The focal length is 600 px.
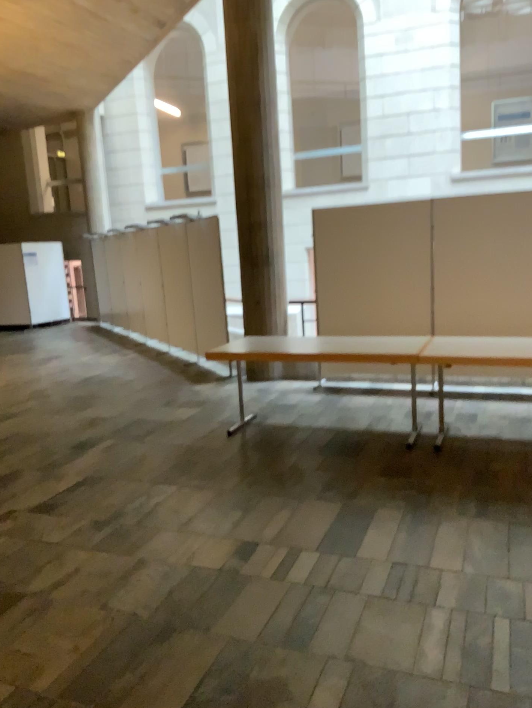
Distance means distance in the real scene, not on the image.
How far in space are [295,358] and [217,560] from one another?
197cm

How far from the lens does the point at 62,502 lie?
3.84 m

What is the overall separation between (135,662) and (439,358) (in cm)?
288

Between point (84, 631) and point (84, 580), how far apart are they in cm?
41

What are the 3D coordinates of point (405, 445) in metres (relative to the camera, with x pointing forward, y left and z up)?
(4.53, -1.05, -0.69)

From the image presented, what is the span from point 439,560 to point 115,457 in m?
2.63

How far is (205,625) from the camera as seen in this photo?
2.50 metres

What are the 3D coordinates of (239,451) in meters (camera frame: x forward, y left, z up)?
(4.63, 0.20, -0.75)

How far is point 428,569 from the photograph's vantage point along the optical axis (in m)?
2.84

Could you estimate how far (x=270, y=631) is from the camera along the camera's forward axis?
2.44m

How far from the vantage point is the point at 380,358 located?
176 inches

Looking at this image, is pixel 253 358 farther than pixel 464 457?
Yes

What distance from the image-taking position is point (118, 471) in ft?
14.2

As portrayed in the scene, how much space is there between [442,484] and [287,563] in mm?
1304

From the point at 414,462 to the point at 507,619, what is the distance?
1.77 m

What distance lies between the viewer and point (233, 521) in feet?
11.3

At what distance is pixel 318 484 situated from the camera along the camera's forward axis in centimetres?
391

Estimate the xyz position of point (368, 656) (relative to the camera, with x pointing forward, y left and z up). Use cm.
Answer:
(227, -39, -114)

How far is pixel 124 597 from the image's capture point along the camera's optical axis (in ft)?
8.99
